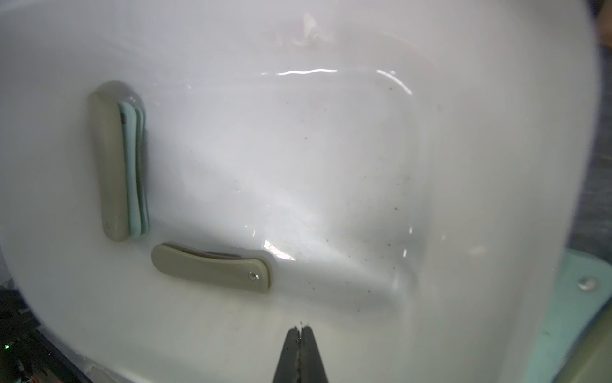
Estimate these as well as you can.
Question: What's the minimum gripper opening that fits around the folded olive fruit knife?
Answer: 24 mm, roughly.

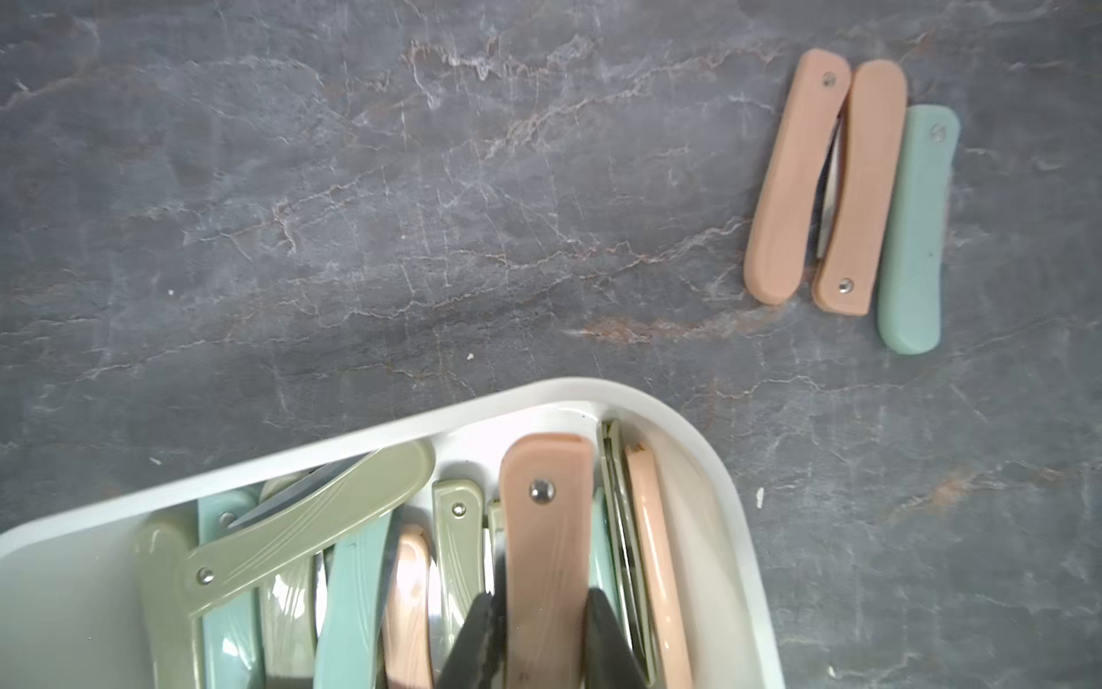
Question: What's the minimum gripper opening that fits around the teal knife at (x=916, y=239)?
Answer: 23 mm, roughly.

